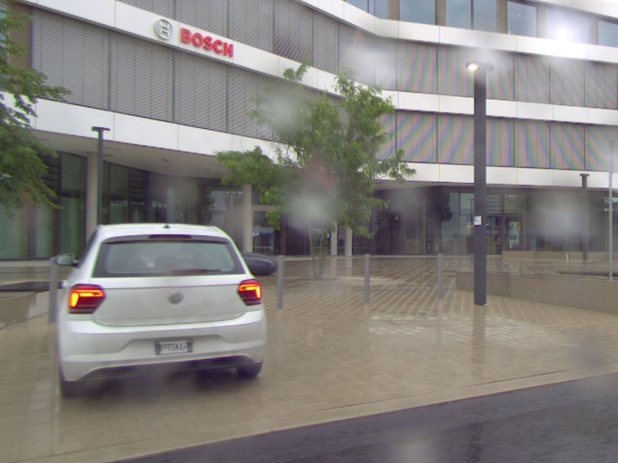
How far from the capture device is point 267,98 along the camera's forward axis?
55.1ft

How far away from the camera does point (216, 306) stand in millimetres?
5096

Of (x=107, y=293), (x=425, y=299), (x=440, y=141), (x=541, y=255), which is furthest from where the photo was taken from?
(x=440, y=141)

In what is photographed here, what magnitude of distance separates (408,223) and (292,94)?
30.1 metres

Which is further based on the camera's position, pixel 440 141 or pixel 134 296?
pixel 440 141

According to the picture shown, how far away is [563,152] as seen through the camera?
120 feet

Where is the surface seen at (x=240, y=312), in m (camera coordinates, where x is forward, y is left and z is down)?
(5.20, 0.59, 0.69)

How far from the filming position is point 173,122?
2508 cm

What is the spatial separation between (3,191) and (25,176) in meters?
2.43

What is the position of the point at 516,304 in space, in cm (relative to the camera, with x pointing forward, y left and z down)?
(1156, -436, 149)

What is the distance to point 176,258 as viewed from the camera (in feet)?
16.6

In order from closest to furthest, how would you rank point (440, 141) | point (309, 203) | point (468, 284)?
point (468, 284)
point (309, 203)
point (440, 141)

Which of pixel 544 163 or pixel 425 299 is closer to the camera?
pixel 425 299

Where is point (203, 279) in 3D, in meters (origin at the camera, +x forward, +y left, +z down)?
(5.07, 0.87, 0.39)

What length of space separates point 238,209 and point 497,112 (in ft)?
57.1

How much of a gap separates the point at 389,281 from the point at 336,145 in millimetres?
4437

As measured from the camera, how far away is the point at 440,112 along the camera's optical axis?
35.3 metres

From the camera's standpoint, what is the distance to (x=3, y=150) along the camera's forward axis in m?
14.2

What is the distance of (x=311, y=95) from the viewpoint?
1609cm

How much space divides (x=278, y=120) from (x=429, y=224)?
36.2 m

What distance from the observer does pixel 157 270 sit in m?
4.95

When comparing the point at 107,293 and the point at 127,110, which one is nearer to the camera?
the point at 107,293

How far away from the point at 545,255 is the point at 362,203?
1935 cm
